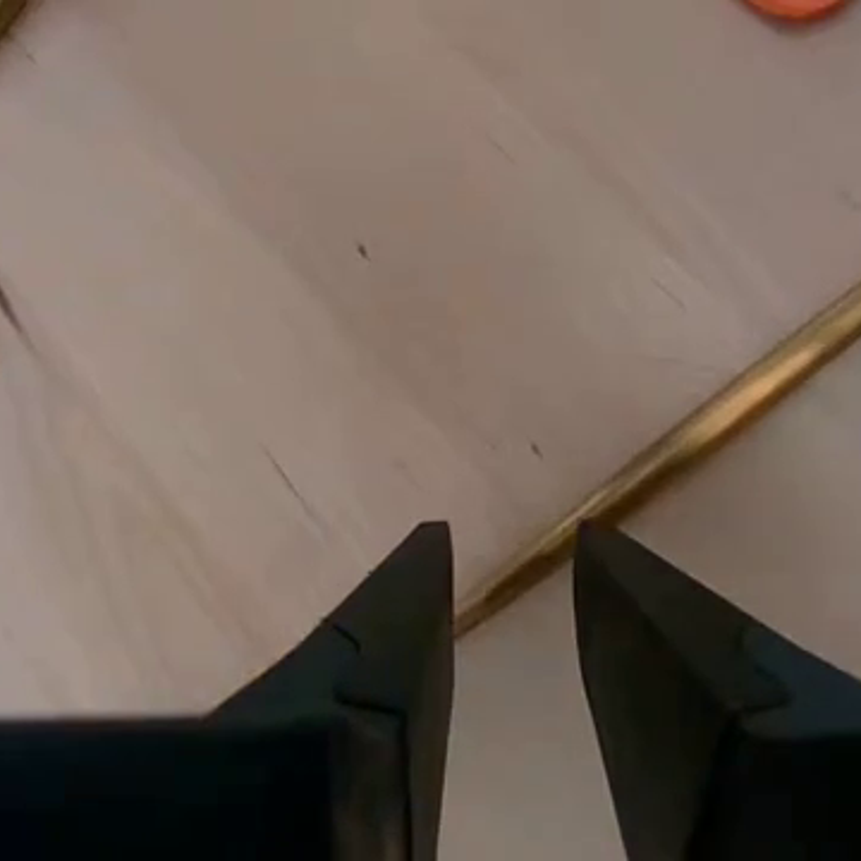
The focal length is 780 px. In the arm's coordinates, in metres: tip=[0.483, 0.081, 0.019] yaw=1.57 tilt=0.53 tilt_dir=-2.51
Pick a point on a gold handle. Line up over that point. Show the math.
Gold handle: pixel (807, 347)
Going straight down, the gripper lands at: (552, 550)
Gap right in the image ≈ 0.040 m
Gap up in the image ≈ 0.032 m
Image right, in the arm's axes = (cos(yaw), sin(yaw)) = (cos(1.57), sin(1.57)) = (0.001, 1.000)
Image up, in the arm's axes = (-sin(yaw), cos(yaw)) = (-1.000, 0.001)
Move = gap right * image right + gap up * image up = 0.040 * (0.001, 1.000) + 0.032 * (-1.000, 0.001) = (-0.032, 0.040) m
New position = tip + move = (0.483, 0.081) + (-0.032, 0.040) = (0.451, 0.121) m
Distance to move = sqrt((-0.032)^2 + 0.040^2) = 0.051 m
Lined up to begin with (within 0.02 m)? 0.051 >= 0.02, so no
